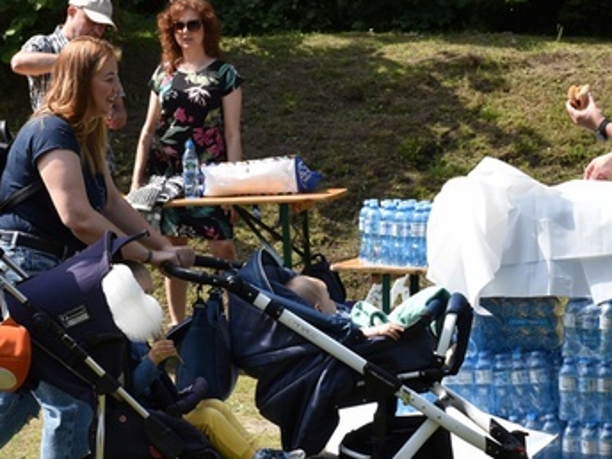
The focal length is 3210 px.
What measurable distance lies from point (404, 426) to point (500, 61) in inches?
549

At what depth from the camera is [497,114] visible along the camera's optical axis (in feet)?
76.2

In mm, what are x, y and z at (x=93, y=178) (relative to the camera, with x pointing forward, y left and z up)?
(10397, 690, 165)

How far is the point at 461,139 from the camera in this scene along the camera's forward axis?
2295cm

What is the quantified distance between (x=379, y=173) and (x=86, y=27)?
8113 millimetres

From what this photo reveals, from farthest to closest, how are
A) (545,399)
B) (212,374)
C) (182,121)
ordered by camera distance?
(182,121), (545,399), (212,374)

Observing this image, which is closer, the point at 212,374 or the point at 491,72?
the point at 212,374

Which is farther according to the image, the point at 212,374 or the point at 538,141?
the point at 538,141

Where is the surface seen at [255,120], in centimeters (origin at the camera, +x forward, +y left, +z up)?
(2376, 38, 81)

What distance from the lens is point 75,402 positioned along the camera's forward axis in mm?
10311

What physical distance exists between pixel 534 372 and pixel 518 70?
11.0 metres

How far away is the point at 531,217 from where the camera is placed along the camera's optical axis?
13.0m

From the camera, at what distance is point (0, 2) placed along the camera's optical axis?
23.1m

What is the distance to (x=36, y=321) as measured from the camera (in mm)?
9434

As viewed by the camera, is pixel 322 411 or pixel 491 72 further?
pixel 491 72

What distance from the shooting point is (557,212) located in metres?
13.0

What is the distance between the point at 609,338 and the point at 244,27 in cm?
1461

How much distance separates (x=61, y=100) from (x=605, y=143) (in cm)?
1256

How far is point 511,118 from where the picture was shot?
23.1 m

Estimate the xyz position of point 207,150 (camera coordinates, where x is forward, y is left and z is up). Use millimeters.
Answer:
(17341, 534, 428)

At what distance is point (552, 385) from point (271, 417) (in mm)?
3181

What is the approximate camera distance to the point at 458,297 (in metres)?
10.6

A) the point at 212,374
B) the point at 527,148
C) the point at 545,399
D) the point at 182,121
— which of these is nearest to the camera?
the point at 212,374
